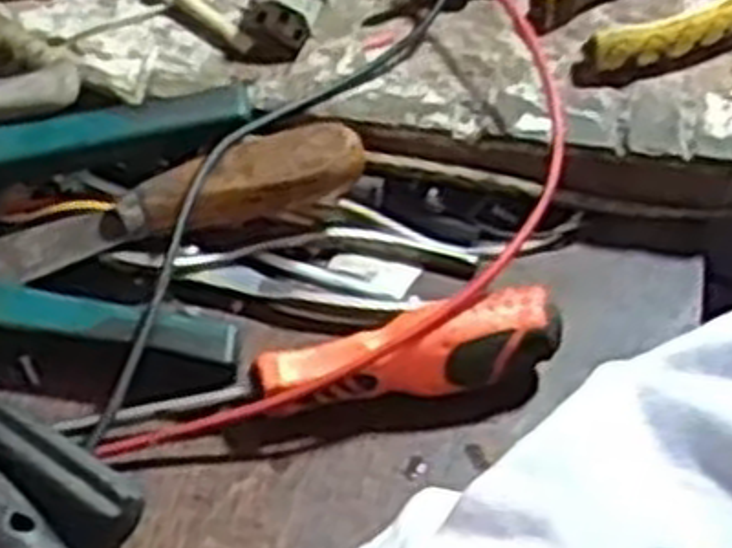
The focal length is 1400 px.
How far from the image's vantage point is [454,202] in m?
0.48

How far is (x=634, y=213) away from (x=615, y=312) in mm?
41

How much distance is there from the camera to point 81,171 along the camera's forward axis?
0.47 metres

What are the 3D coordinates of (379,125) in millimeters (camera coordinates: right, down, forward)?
(5, -51, 483)

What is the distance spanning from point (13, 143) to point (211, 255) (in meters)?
0.08

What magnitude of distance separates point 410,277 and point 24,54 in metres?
0.16

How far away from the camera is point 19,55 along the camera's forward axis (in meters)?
0.48

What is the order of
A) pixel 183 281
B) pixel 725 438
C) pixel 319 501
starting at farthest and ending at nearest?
pixel 183 281, pixel 319 501, pixel 725 438

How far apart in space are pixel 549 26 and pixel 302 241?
0.13 metres

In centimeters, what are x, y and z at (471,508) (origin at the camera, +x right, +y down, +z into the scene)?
(2.3, 5.1, 30.5)

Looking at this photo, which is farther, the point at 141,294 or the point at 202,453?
the point at 141,294

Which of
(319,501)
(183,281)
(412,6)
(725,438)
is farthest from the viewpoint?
(412,6)

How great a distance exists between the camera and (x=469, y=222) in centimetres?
48.6

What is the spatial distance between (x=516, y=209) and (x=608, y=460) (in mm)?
170

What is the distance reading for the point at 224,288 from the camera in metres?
0.45

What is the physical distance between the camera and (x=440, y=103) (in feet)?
1.61

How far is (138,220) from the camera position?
44.8 cm

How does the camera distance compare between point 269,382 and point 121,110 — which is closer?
point 269,382

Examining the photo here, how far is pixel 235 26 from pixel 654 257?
0.567ft

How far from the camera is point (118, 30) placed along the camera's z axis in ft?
1.69

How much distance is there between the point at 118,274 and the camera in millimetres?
454

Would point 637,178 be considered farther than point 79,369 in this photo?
Yes

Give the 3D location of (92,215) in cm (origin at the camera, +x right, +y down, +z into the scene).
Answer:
(-9.0, -1.9, 45.7)
